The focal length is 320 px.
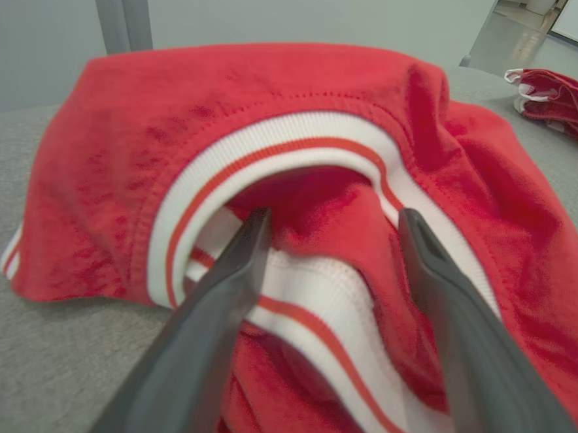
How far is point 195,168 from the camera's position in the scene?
87 mm

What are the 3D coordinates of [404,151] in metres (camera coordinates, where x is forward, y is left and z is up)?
(0.103, -0.039, 0.022)

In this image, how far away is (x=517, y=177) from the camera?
0.097 m

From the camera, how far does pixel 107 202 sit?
0.100 metres

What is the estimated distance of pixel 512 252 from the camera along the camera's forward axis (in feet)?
0.308

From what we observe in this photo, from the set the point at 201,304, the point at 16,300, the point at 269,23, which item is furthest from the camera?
the point at 269,23

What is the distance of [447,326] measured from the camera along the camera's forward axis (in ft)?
0.224

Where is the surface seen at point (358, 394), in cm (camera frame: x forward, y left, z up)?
(7.8, -1.7, -4.3)

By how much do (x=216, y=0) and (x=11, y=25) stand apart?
275mm

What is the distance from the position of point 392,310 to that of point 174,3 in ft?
1.873

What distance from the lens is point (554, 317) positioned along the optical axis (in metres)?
0.082

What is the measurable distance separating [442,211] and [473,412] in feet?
0.212

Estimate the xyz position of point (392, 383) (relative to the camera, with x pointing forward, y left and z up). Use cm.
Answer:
(8.3, -2.7, -4.4)

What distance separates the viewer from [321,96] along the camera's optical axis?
0.287ft

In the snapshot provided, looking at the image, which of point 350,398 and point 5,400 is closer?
point 350,398

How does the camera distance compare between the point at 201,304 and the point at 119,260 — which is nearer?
the point at 201,304

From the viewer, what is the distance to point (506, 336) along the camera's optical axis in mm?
61

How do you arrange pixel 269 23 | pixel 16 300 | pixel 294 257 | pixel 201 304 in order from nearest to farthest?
pixel 201 304, pixel 294 257, pixel 16 300, pixel 269 23

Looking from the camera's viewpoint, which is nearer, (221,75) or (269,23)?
(221,75)

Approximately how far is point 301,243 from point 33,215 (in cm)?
8.2

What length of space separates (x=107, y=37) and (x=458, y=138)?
530mm

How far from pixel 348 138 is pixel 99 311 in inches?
4.19

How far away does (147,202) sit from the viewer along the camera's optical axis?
0.091 m
